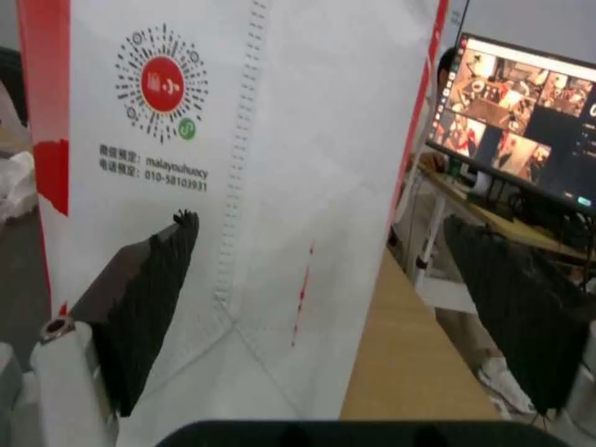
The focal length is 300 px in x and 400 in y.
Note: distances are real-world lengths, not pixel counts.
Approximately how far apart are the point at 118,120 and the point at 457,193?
1.267 m

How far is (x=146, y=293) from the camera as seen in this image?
3.48 inches

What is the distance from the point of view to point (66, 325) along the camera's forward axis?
0.072 metres

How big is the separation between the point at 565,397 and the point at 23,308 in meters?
0.412

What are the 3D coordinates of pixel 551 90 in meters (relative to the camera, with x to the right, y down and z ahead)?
(0.879, -0.348, 1.052)

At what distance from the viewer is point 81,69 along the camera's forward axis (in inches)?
6.26

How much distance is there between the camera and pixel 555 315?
7.9 cm

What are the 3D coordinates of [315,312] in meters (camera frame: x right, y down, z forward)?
(0.011, 0.046, 0.210)

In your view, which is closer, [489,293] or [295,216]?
[489,293]

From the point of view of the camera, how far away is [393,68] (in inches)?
7.28

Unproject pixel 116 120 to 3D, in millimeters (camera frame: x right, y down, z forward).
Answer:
(-101, -43, 166)

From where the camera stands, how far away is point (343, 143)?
188 millimetres

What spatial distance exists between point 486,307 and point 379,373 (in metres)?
0.279

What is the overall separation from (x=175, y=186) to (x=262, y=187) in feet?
0.166

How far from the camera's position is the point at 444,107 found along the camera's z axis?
1.248m

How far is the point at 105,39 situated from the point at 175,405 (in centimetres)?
17.3

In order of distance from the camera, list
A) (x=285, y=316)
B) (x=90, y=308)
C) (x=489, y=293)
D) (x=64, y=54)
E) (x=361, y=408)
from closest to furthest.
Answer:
(x=90, y=308)
(x=489, y=293)
(x=64, y=54)
(x=285, y=316)
(x=361, y=408)

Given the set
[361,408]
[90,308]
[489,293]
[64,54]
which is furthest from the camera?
[361,408]

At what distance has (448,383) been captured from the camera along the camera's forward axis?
0.372 meters

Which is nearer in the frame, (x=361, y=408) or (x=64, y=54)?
(x=64, y=54)

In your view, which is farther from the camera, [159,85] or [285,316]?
[285,316]

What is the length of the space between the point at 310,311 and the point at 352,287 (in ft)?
0.105

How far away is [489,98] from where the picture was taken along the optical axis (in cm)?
115.1
